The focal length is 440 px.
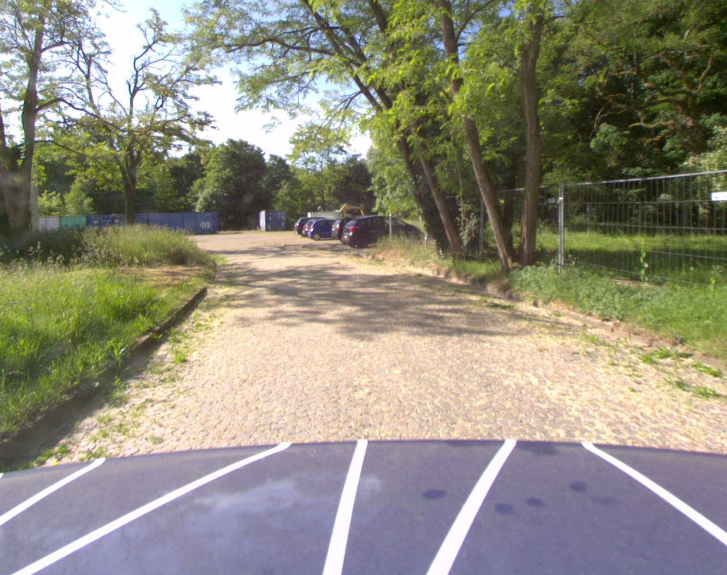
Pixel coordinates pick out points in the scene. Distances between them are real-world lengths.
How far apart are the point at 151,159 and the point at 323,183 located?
41.8 meters

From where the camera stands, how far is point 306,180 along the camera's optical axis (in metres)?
67.9

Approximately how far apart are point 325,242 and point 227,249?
6.36 metres

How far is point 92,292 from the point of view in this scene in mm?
6154

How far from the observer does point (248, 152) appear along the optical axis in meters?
63.7

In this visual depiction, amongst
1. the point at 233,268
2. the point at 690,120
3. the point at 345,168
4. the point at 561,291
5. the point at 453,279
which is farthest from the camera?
the point at 345,168

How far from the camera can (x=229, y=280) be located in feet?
44.7

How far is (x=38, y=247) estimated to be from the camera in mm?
15772

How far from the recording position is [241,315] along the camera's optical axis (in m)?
8.35

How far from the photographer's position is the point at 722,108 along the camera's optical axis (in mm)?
27515

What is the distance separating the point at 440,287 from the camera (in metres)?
10.3

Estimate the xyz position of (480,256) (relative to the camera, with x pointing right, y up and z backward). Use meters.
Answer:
(3.11, 0.84, -11.67)

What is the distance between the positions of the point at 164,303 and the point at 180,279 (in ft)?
15.8

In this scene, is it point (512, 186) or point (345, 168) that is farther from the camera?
point (345, 168)

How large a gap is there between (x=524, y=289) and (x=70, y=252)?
1571 centimetres

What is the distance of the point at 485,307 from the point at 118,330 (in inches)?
232

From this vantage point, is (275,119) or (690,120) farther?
(690,120)

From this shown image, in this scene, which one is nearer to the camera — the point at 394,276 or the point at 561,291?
the point at 561,291

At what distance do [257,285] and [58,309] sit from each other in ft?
20.8

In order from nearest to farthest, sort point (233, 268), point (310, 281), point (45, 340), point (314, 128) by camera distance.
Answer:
point (45, 340)
point (310, 281)
point (233, 268)
point (314, 128)

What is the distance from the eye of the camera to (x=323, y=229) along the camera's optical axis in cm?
3063

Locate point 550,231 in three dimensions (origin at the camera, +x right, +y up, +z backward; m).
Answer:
(10.02, 3.01, -23.33)

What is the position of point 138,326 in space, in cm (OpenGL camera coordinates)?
(-341, -56, -679)
